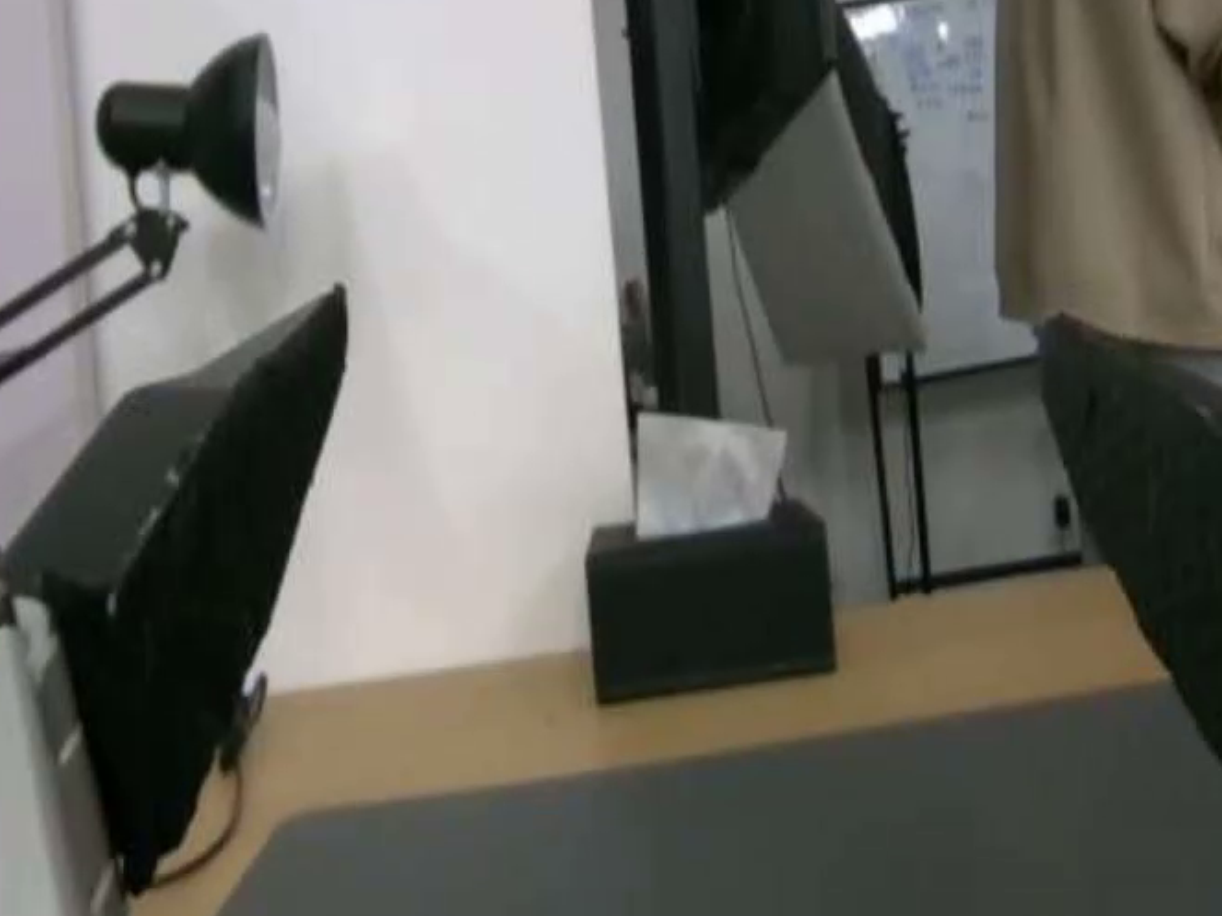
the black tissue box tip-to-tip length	19.5 centimetres.
